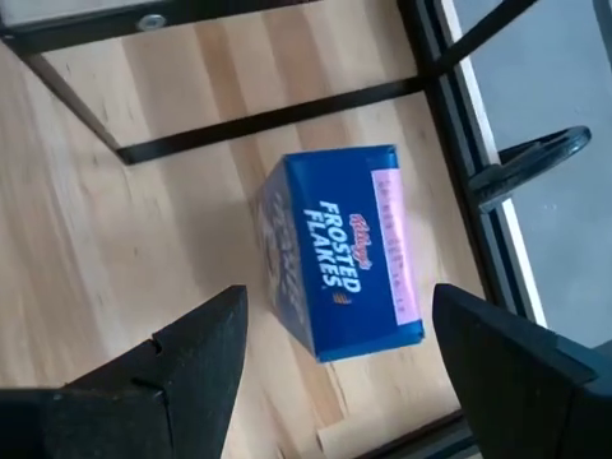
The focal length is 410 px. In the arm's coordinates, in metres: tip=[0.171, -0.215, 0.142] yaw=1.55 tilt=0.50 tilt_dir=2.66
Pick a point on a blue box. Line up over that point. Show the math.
Blue box: at (330, 222)
Going straight down, the gripper lands at: (313, 293)
Gap right in the image ≈ 0.005 m
Gap up in the image ≈ 0.024 m
Image right, in the arm's axes = (cos(yaw), sin(yaw)) = (cos(1.55), sin(1.55)) = (0.021, 1.000)
Image up, in the arm's axes = (-sin(yaw), cos(yaw)) = (-1.000, 0.021)
Move = gap right × image right + gap up × image up = 0.005 × (0.021, 1.000) + 0.024 × (-1.000, 0.021) = (-0.024, 0.006) m
Target = tip + move = (0.171, -0.215) + (-0.024, 0.006) = (0.147, -0.209) m
Distance to move = √((-0.024)² + 0.006²) = 0.025 m
Lined up before the move (within 0.02 m)? 0.025 ≥ 0.02, so no
